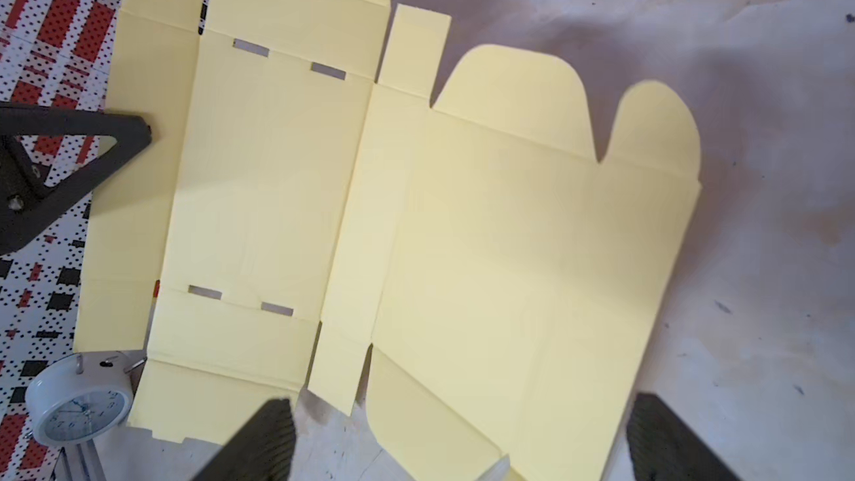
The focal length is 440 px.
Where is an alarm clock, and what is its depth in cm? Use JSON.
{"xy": [77, 400], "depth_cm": 44.5}
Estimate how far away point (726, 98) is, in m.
0.200
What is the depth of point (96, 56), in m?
0.548
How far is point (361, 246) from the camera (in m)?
0.267
